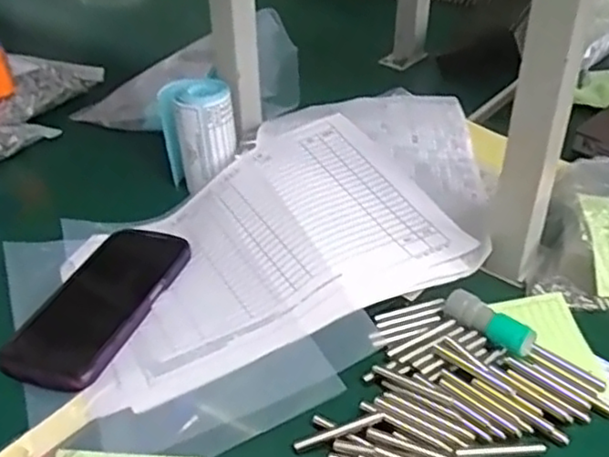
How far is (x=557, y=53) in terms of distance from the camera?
0.43 metres

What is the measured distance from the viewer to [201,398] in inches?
17.83

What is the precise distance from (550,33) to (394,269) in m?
0.20

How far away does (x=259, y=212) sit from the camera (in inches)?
22.95

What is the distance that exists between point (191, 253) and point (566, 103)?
31.5 centimetres

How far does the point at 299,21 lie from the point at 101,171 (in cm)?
43.9

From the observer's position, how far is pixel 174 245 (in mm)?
576

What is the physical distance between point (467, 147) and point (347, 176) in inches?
5.39

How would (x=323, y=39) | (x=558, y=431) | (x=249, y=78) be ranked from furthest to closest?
(x=323, y=39) → (x=249, y=78) → (x=558, y=431)

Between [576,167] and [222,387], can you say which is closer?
[222,387]

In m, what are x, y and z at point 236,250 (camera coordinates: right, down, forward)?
(-0.057, 0.018, 0.561)

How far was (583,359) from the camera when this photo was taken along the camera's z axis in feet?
1.56

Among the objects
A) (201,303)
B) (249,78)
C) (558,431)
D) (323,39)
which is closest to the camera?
(558,431)

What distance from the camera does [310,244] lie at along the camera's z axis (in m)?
0.55

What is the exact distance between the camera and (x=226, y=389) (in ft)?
1.50

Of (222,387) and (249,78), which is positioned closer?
(222,387)

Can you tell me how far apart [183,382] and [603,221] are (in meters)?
0.35

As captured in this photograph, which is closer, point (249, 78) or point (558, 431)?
point (558, 431)

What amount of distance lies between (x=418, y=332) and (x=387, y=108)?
12.14 inches

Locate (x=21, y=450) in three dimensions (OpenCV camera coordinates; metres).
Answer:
(-0.181, 0.142, 0.427)

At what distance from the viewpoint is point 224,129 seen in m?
0.63

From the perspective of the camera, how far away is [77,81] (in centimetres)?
86.6

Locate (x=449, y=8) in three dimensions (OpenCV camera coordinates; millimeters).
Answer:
(235, -355, 1099)
